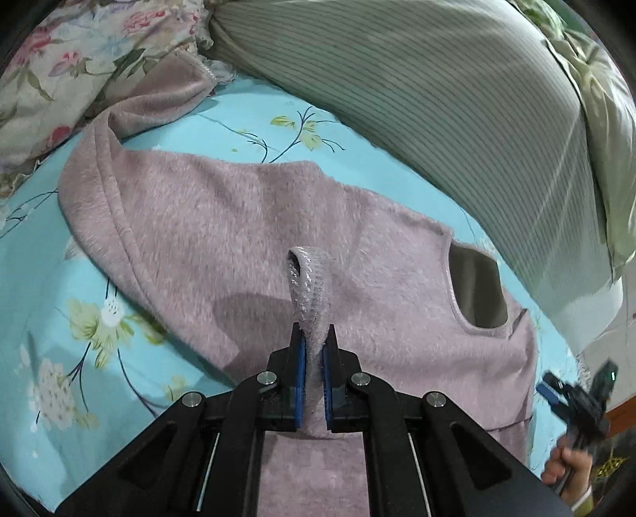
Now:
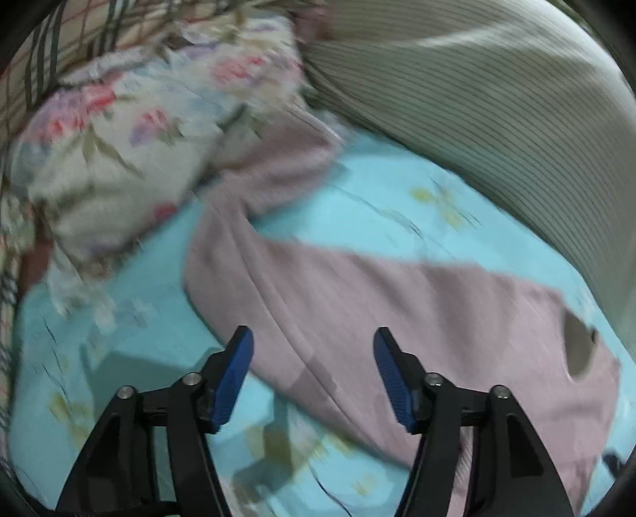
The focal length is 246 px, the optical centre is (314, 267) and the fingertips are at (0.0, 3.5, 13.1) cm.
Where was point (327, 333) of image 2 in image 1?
[151, 219]
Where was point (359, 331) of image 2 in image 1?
[180, 216]
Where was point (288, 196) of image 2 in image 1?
[155, 118]
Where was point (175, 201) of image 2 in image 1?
[70, 126]
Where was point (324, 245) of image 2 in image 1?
[170, 152]
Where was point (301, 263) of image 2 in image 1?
[146, 165]
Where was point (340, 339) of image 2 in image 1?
[160, 224]
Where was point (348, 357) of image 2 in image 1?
[163, 240]
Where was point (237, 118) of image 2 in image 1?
[131, 58]
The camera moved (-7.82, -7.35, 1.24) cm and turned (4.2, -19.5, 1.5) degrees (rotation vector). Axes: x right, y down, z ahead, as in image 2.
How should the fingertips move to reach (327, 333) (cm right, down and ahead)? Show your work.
In image 1: (151, 219)
Lens distortion: too large to triangulate
Depth by eye ≈ 18.3 cm
Right of the camera ≈ 1.0 cm
Down from the camera ≈ 5.1 cm
Offset = (right, down, depth) - fingertips = (1.0, 5.1, 18.3) - (0.0, 3.5, 13.1) = (1.0, 1.6, 5.2) cm
Between the fingers? no
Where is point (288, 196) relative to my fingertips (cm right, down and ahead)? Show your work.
In image 1: (155, 118)
Lens distortion: too large to triangulate
Depth by eye ≈ 24.7 cm
Right of the camera ≈ -2.7 cm
Down from the camera ≈ -7.4 cm
Offset = (right, down, depth) - fingertips = (-2.7, -7.4, 24.7) - (0.0, 3.5, 13.1) = (-2.7, -10.9, 11.6) cm
Between the fingers? no
